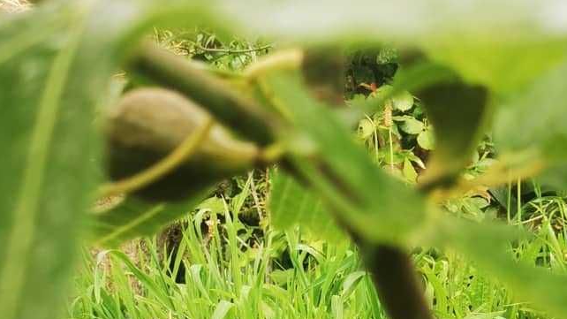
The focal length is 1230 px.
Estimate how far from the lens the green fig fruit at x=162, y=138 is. 26.6 cm.
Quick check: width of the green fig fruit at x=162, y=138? 2.3 cm.
